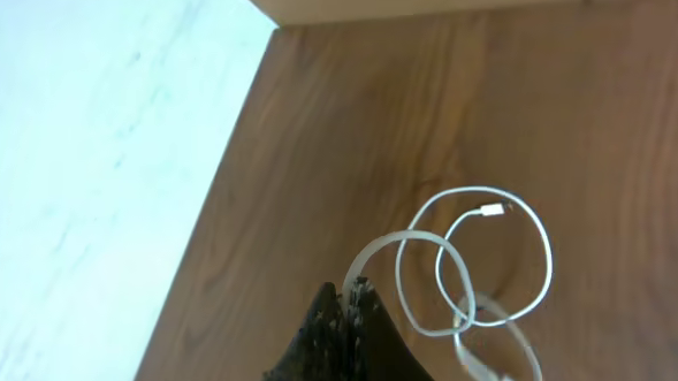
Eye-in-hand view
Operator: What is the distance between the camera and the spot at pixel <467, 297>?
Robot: about 31.5 cm
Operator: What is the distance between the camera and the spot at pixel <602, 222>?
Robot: about 28.1 cm
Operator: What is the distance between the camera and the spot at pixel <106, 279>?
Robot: about 45.1 cm
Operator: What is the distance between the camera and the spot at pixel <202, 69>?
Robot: about 51.0 cm
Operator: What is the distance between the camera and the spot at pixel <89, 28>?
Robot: about 40.1 cm
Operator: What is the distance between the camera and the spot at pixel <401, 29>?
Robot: about 45.0 cm
